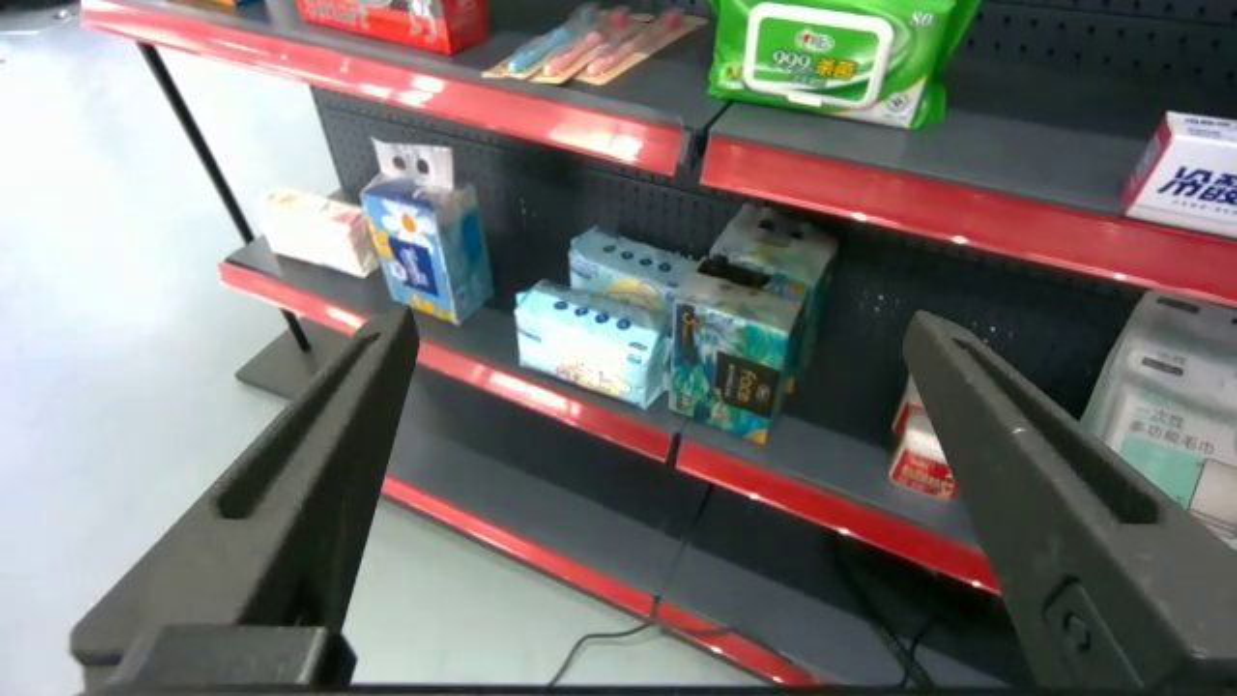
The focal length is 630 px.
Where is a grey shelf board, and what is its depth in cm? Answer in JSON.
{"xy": [1040, 138], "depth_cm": 52.2}
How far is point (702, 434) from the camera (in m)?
0.80
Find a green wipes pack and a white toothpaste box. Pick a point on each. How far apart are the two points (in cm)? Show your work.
Green wipes pack: pixel (826, 57), depth ~ 51.4 cm
White toothpaste box: pixel (1179, 192), depth ~ 41.6 cm
Difference across the image ~ 24.3 cm
Depth difference = 51.4 - 41.6 = 9.8 cm
Straight-line distance = sqrt(difference across the image**2 + depth difference**2) = sqrt(24.3**2 + 9.8**2) = 26.2 cm
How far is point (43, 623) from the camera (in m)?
1.13
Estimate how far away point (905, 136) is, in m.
0.52
